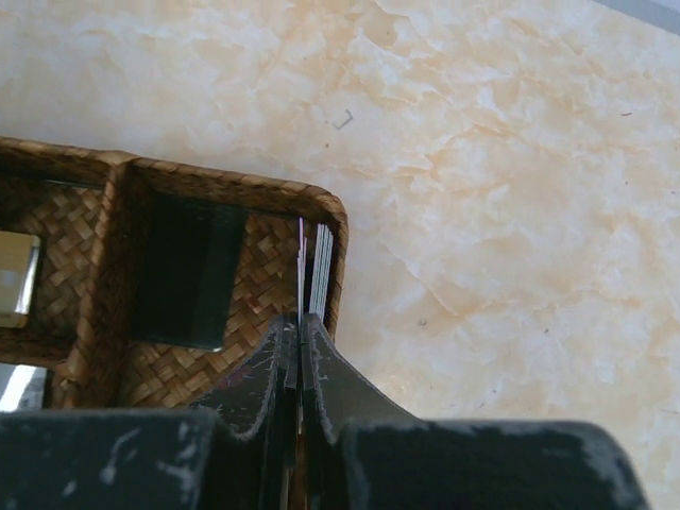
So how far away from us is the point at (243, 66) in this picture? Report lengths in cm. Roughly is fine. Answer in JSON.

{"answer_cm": 29}

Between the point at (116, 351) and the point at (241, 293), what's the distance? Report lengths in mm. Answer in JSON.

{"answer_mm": 77}

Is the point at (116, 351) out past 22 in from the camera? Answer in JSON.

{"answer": false}

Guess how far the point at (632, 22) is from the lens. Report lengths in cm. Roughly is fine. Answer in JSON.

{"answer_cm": 35}

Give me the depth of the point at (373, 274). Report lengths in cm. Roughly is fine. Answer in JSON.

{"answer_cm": 30}

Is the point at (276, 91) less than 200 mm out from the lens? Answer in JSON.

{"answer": false}

